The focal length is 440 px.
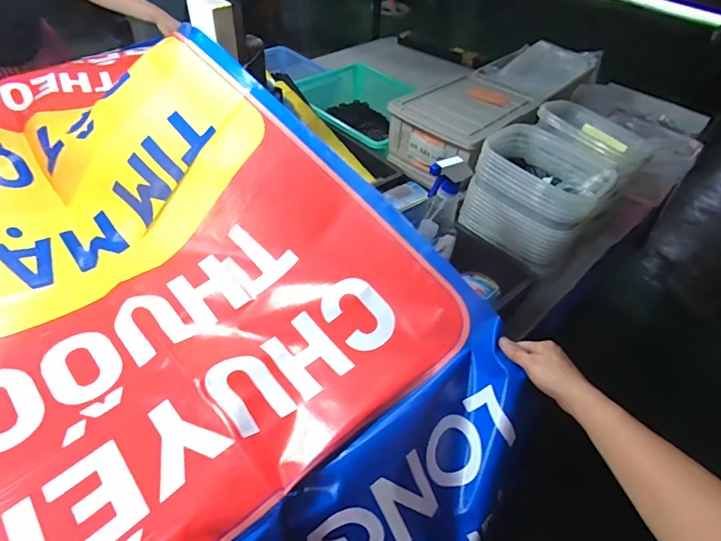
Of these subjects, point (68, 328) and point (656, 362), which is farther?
point (656, 362)

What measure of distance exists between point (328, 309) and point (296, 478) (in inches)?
9.40

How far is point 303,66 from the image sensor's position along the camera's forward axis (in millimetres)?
1485

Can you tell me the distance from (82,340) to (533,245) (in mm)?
729

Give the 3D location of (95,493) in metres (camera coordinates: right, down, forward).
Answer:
(-0.287, 0.241, 0.474)

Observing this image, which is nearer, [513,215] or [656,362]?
[513,215]

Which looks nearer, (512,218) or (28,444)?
(28,444)

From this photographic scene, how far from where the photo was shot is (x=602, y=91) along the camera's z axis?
3.805ft

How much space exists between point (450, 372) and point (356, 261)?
0.209 metres

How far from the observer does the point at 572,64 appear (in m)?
1.230

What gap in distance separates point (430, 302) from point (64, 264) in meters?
0.592

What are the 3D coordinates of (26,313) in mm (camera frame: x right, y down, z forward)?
(-495, 63, 650)

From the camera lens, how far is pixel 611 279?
1.711 m

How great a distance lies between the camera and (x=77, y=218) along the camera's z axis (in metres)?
0.765

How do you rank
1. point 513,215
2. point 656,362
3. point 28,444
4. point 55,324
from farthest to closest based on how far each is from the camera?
point 656,362 > point 513,215 > point 55,324 > point 28,444

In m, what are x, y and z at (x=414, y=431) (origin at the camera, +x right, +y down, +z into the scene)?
(0.071, 0.209, 0.570)

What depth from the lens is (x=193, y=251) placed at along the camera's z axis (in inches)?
28.08

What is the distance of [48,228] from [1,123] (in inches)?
12.93

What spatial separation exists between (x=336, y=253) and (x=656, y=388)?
1.685m

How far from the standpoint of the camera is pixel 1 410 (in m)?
0.541

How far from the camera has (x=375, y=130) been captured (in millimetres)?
1337

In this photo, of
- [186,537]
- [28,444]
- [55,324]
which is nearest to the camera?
[186,537]

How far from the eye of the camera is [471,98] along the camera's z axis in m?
0.971
